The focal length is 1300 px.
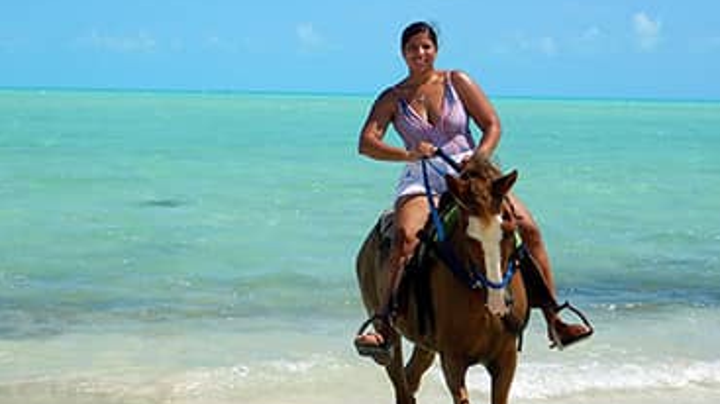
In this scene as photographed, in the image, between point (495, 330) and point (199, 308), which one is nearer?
point (495, 330)

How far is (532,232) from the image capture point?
7583 millimetres

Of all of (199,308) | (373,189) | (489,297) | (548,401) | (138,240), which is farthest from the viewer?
(373,189)

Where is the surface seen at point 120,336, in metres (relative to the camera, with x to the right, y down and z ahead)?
(-2.42, 1.36, 13.16)

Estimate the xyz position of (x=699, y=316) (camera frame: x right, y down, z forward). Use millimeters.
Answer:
(3845, 1300, 14810)

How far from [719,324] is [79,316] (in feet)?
23.0

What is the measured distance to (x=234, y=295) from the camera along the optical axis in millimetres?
15793

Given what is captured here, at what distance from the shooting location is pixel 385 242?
8.38 meters

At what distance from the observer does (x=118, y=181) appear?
3476cm

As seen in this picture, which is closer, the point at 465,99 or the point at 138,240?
the point at 465,99

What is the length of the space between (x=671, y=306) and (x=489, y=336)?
27.9 ft

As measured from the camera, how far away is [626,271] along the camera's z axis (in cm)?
1822

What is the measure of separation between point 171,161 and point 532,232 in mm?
38169

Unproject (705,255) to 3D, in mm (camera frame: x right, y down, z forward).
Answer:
(5360, 837, 20285)

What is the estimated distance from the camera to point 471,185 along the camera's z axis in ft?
22.7

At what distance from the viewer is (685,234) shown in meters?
23.2

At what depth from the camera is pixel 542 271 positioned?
765 centimetres

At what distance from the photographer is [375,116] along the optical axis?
26.3ft

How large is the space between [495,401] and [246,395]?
3713mm

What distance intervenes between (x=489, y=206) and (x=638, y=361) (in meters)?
5.78

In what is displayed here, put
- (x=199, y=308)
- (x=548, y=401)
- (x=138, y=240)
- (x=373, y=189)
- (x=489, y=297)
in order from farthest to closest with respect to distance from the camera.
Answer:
(x=373, y=189), (x=138, y=240), (x=199, y=308), (x=548, y=401), (x=489, y=297)

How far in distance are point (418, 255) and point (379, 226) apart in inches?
34.0
